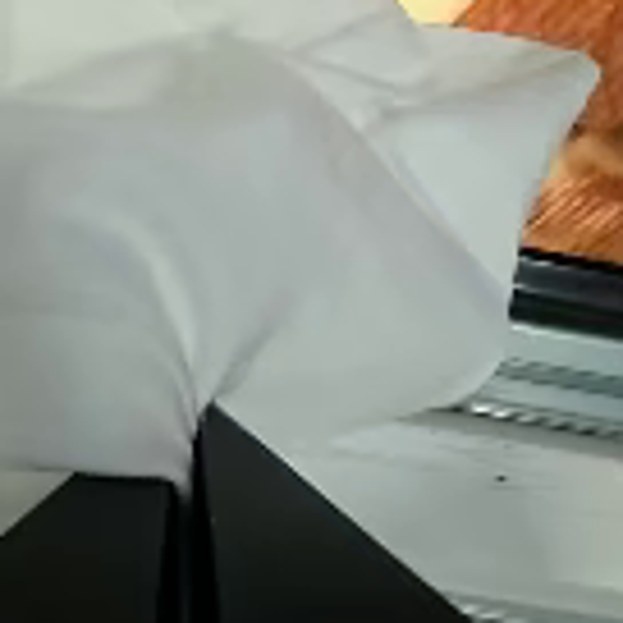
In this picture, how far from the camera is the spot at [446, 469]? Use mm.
The estimated depth of the spot at [446, 469] from the camera is 410 mm.
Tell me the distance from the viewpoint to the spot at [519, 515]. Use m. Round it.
The distance between the lens and the spot at [519, 515] is 0.42 m.
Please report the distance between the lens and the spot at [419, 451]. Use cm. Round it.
Measured from the camera, the spot at [419, 451] is 41 cm away.
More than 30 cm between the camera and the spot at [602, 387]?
yes
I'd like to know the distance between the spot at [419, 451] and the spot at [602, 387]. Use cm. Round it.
The distance from the spot at [419, 451] to the spot at [602, 387] is 7 cm.
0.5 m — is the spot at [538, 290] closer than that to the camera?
yes
